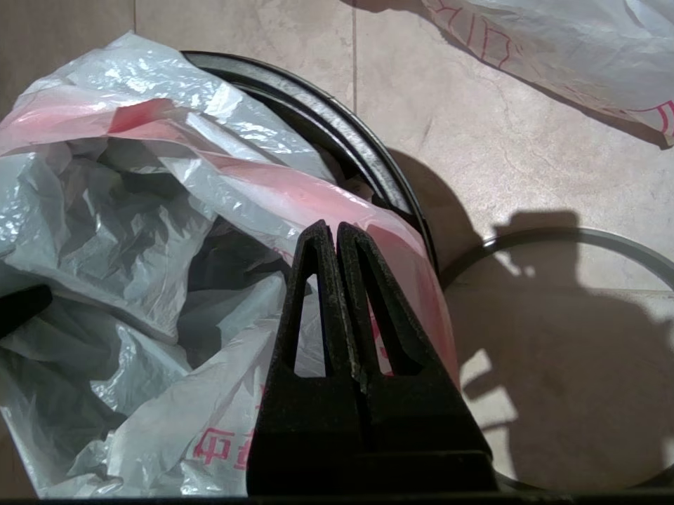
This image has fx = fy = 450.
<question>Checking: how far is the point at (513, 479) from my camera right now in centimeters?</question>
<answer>Around 44.2 cm.</answer>
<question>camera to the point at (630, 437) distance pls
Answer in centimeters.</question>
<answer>Roughly 40.3 cm from the viewpoint.</answer>
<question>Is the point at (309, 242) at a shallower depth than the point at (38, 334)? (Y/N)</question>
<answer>Y</answer>
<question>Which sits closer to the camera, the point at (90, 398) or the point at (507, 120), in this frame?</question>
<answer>Should be the point at (90, 398).</answer>
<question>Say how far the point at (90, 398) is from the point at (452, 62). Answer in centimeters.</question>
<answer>Around 40.6 cm, point to point.</answer>
